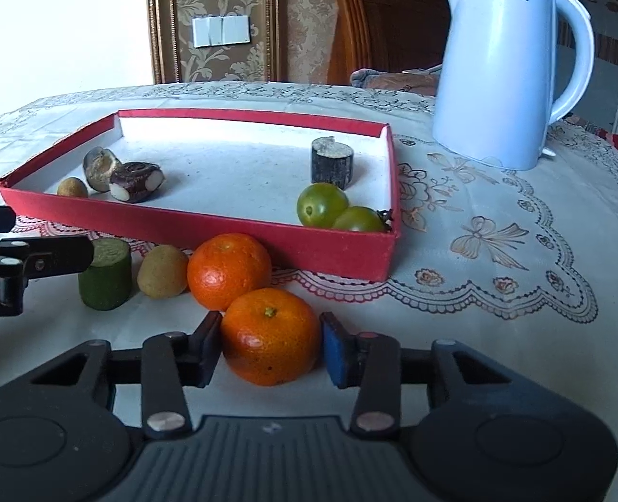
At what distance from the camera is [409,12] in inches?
46.30

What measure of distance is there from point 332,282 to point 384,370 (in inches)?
4.90

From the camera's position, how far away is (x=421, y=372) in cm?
9.0

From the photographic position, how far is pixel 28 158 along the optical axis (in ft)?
1.122

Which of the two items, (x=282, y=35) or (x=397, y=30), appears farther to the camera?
(x=397, y=30)

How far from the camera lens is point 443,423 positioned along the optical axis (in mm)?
56

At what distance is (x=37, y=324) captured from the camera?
0.507 ft

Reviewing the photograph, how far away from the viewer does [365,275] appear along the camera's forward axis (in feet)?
0.661

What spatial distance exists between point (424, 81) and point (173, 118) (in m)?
1.005

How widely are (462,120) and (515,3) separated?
158 mm

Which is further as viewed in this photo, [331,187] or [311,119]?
[311,119]

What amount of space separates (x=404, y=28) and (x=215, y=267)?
1.417 metres

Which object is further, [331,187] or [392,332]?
[331,187]

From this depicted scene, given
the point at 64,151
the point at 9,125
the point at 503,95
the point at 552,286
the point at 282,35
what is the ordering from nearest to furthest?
the point at 552,286 → the point at 64,151 → the point at 503,95 → the point at 9,125 → the point at 282,35

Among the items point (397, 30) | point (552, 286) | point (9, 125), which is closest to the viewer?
point (552, 286)

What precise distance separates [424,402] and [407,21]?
1473 mm

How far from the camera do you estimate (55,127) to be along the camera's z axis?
17.14 inches

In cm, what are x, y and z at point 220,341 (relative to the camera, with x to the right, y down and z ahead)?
(-3.1, 3.3, 12.1)

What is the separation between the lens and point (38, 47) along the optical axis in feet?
2.168

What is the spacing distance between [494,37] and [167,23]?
2.785ft

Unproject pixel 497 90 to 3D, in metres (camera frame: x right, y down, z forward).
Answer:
(0.212, -0.171, 0.324)

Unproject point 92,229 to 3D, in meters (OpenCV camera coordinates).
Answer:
(-0.156, -0.014, 0.224)

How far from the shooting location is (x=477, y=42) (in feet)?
1.028
